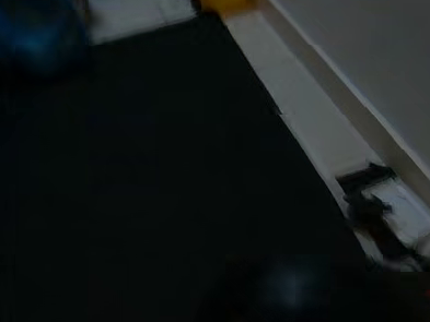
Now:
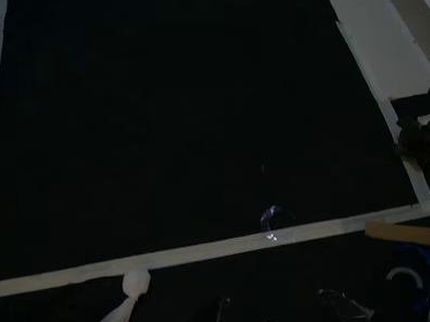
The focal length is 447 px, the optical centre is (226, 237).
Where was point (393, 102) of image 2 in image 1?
[338, 179]
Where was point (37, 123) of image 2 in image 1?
[11, 236]
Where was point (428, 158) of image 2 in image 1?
[377, 228]
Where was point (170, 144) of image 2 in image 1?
[139, 242]
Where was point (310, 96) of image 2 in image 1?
[263, 182]
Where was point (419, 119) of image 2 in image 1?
[363, 194]
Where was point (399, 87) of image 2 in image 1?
[342, 165]
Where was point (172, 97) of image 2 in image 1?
[137, 197]
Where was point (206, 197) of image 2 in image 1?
[179, 289]
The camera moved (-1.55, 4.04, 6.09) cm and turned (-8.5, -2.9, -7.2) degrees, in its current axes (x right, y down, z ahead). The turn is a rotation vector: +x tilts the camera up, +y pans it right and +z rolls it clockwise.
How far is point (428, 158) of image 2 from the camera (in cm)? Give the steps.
In image 1: (377, 228)
Lens distortion: small
Corrected for the turn = (377, 228) rotated by (8.5, 2.9, 7.2) degrees = (409, 182)
Disparity in y = 182 - 158 = 24 px
Pixels from centre = 182 - 237 = -55 px
Depth = (focal length * move down - pixels from centre * move ahead) / disparity = (447 * 4.04 - (-55) * 6.09) / 24 = (1805.88 - (-334.95)) / 24 = 2140.83 / 24 = 89.2 cm
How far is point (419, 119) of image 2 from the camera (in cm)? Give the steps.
In image 1: (363, 194)
Lens distortion: small
Corrected for the turn = (363, 194) rotated by (8.5, 2.9, 7.2) degrees = (400, 144)
Disparity in y = 144 - 119 = 25 px
Pixels from centre = 144 - 237 = -93 px
Depth = (focal length * move down - pixels from centre * move ahead) / disparity = (447 * 4.04 - (-93) * 6.09) / 25 = (1805.88 - (-566.37)) / 25 = 2372.25 / 25 = 94.9 cm
